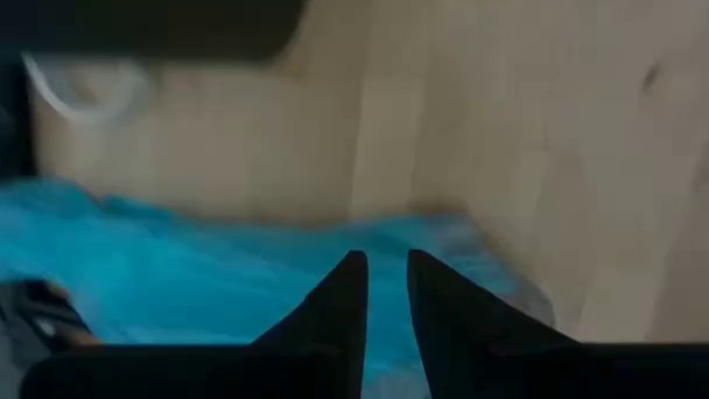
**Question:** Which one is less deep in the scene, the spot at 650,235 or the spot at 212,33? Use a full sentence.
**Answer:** Weighing the spot at 650,235 against the spot at 212,33 for camera distance, the nearer is the spot at 650,235.

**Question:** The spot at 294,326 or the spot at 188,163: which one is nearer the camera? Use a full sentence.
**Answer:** Depth-wise, of the spot at 294,326 and the spot at 188,163, the nearer is the spot at 294,326.

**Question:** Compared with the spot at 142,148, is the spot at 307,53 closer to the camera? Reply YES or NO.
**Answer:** YES

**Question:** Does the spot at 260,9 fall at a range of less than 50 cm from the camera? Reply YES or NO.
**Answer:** YES

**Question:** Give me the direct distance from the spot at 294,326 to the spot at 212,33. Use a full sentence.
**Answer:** The distance of the spot at 294,326 from the spot at 212,33 is about 29 cm.

